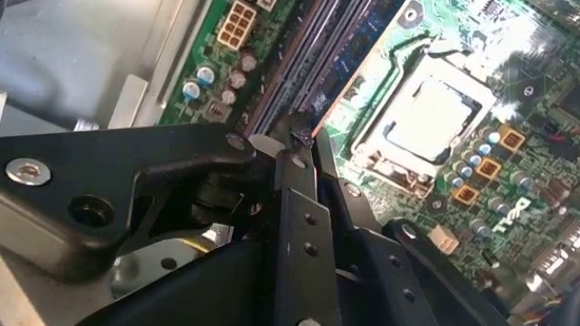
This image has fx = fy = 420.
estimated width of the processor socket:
66 mm
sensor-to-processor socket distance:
205 mm
